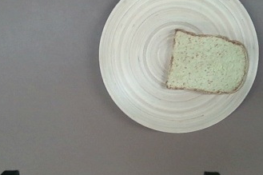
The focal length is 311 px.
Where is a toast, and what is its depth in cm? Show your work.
Location: (207, 63)
Edges: (171, 59), (247, 70)
Size in pixels = sqrt((247 - 171)^2 + (70 - 59)^2) = 77 px
True size ≈ 14.3 cm
Depth = focal length * true size / size in pixels = 311 * 14.3 / 77 = 57.8 cm
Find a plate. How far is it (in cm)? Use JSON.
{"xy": [133, 57], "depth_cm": 61.8}
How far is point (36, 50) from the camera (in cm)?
64.5
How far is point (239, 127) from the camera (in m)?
0.64
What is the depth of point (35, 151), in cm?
67.1
